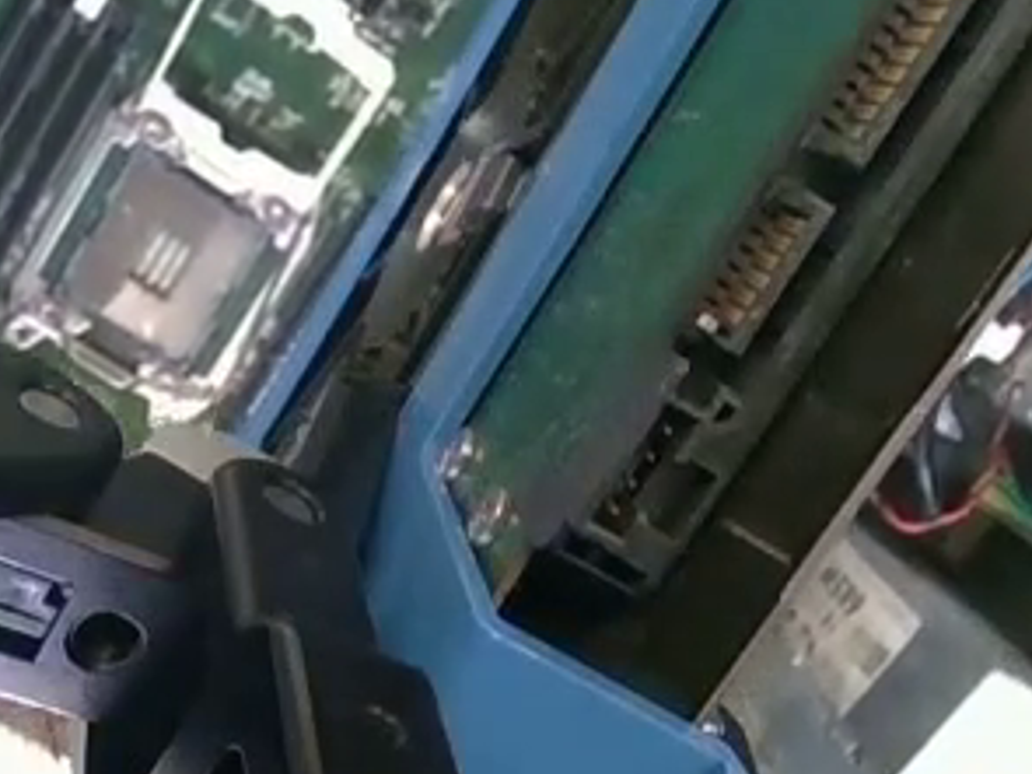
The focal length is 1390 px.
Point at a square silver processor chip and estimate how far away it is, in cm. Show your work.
Position in the image: (173, 246)
Edges: (116, 334), (208, 189)
Size in pixels = sqrt((208 - 116)**2 + (334 - 189)**2) = 172 px
Actual size ~ 5.9 cm
Distance = focal length * actual size / size in pixels = 1390 * 5.9 / 172 = 47.7 cm
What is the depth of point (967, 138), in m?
0.113
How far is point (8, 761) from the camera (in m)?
0.556
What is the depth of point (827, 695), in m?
0.433
